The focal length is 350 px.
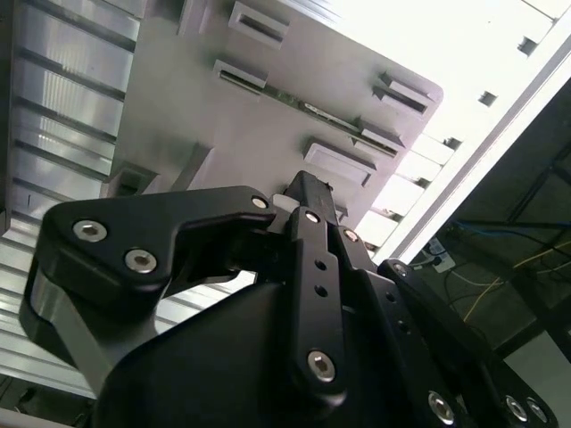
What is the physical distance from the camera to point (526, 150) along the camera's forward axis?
1089 mm

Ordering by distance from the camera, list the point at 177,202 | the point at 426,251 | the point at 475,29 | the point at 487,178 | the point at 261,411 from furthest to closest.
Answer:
1. the point at 426,251
2. the point at 487,178
3. the point at 475,29
4. the point at 177,202
5. the point at 261,411

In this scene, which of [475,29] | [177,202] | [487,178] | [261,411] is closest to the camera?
[261,411]

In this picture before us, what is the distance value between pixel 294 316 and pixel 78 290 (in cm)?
4.5

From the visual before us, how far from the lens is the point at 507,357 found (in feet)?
5.325

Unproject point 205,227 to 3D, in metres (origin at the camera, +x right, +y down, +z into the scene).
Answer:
(-0.021, 0.005, 0.097)

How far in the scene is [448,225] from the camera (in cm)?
125.4

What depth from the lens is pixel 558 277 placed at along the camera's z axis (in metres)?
1.368

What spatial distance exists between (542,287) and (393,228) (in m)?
1.446

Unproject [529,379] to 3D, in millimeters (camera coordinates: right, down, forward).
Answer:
(1063, 729, 1513)

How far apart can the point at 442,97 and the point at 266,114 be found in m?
0.131

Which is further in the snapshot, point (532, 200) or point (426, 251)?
point (426, 251)

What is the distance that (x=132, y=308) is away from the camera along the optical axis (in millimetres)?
71

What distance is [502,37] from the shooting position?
0.242m

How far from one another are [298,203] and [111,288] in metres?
0.085

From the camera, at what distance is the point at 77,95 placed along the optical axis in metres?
0.274

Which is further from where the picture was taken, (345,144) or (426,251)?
(426,251)

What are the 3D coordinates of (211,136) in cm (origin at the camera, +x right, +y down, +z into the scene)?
(-5.8, -5.9, 28.2)

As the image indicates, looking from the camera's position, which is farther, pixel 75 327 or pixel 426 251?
pixel 426 251

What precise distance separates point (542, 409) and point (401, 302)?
1.59 inches

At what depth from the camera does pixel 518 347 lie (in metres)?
1.584

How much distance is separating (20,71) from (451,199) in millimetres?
362

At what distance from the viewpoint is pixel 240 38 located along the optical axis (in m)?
0.242
